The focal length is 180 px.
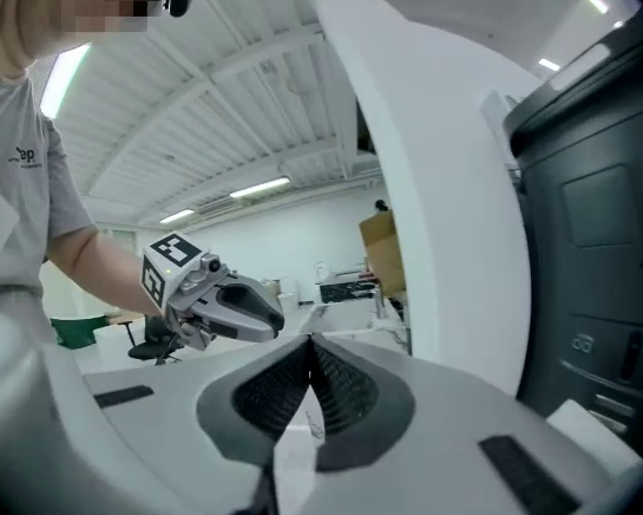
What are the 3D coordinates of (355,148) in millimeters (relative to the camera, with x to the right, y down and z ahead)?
(536, -1650, 2415)

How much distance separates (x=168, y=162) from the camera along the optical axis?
1.97 m

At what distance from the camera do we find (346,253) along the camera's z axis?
3971 millimetres

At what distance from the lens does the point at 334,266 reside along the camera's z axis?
402.0 cm

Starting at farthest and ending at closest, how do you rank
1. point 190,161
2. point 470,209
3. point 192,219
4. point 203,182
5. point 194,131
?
1. point 192,219
2. point 203,182
3. point 190,161
4. point 194,131
5. point 470,209

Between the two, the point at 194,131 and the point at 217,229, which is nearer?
the point at 194,131

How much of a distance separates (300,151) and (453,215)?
2.78m

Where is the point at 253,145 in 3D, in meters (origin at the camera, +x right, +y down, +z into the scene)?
(-1.016, -1.669, 2.273)

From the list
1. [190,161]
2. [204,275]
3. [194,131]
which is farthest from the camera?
[190,161]

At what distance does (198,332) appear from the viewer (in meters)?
0.21

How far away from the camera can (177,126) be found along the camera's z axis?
143.4 centimetres

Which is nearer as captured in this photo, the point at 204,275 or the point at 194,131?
the point at 204,275

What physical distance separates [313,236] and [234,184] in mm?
2076

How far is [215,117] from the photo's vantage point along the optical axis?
1.53 meters

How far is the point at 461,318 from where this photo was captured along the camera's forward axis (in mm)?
299

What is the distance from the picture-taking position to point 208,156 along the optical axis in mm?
2196

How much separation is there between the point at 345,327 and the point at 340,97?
2.06 m

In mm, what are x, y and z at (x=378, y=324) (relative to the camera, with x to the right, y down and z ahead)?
(263, 310, 791)

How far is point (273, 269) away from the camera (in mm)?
4269

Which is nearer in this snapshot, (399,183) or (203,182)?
(399,183)

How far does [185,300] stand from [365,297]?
141.4 cm

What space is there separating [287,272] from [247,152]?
2719mm

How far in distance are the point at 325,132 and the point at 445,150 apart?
2.57 metres
